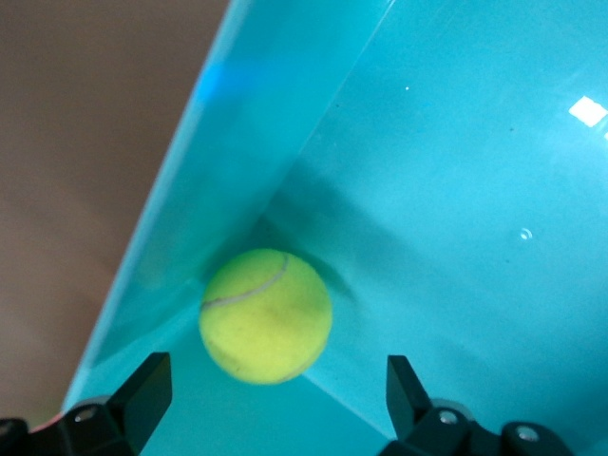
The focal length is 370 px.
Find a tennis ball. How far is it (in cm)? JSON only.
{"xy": [264, 322], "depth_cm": 16.0}
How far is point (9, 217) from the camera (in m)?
0.25
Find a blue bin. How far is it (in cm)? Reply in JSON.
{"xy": [414, 146], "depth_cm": 16.2}
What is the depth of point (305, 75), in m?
0.12
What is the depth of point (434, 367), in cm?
19.8
